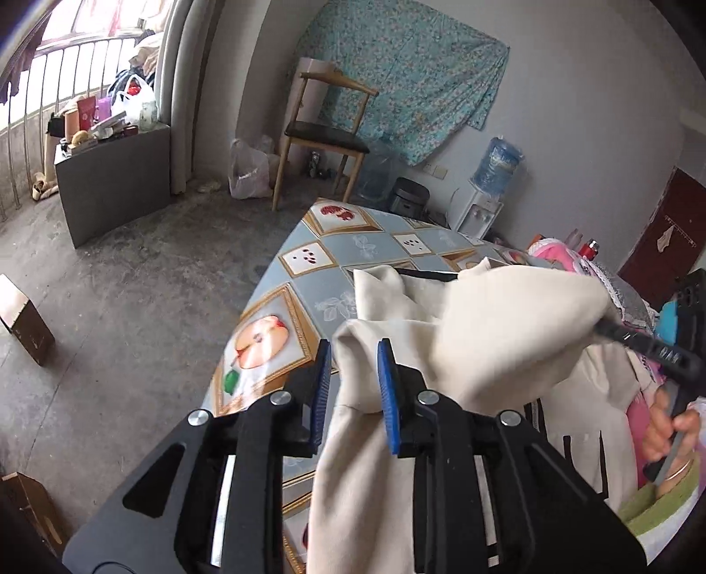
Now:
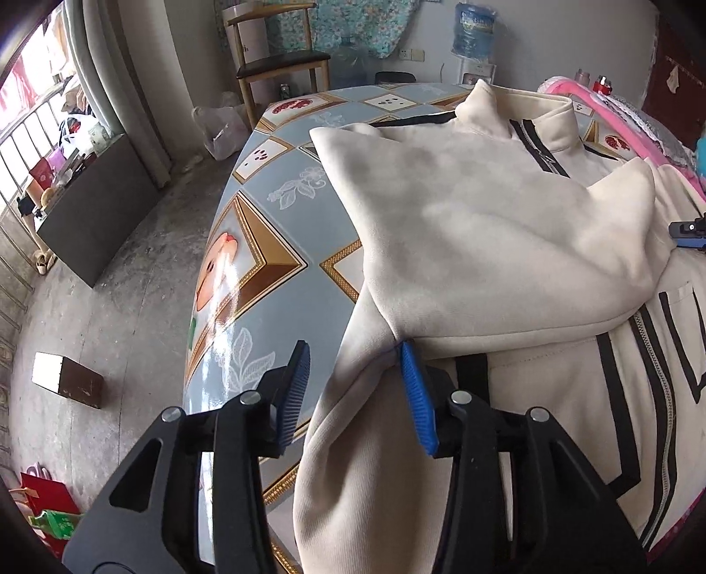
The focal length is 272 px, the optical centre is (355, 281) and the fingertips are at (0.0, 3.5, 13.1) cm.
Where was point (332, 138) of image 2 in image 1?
[368, 285]
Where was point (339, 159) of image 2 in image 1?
[370, 306]
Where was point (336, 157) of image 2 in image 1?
[368, 304]
